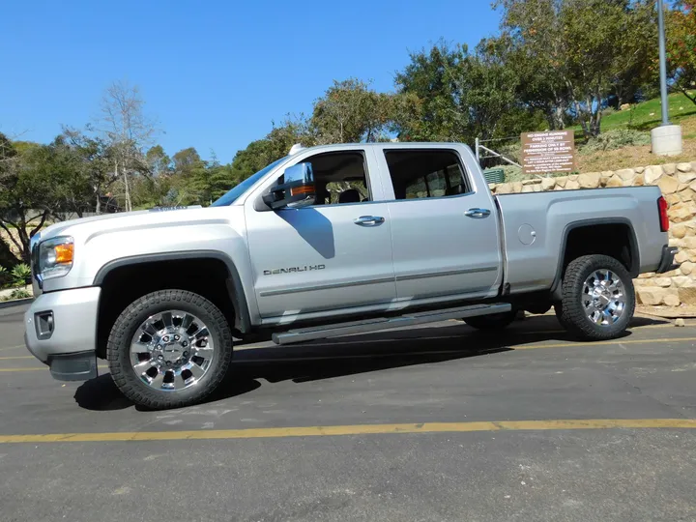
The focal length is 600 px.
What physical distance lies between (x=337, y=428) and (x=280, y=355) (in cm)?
291

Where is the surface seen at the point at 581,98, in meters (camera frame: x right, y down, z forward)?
(11.29, -7.88, 28.94)

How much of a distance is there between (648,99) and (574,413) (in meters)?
58.5

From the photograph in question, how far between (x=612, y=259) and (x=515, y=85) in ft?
74.0

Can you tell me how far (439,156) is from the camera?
5848 mm

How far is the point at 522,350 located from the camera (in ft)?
19.7

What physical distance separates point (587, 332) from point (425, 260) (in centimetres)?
197

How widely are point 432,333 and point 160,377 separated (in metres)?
3.90

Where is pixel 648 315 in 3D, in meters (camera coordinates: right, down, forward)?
(3.97, 0.72, 7.91)

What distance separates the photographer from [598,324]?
19.8ft

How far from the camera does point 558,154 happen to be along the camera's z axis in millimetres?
12445

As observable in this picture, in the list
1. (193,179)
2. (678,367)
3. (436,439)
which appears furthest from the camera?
(193,179)

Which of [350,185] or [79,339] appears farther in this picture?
[350,185]

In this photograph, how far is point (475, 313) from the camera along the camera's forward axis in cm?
534

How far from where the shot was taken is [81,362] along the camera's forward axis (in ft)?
13.7

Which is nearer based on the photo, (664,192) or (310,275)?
(310,275)

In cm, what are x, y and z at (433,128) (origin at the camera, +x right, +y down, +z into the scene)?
(399, -619, 2788)

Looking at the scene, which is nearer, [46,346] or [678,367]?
[46,346]

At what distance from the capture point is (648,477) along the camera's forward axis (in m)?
2.89

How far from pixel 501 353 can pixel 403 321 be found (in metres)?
1.42

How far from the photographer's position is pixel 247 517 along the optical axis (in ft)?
8.73

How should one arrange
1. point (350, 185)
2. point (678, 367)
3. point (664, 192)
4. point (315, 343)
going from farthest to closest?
point (664, 192), point (315, 343), point (350, 185), point (678, 367)

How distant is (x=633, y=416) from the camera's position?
3.77 meters
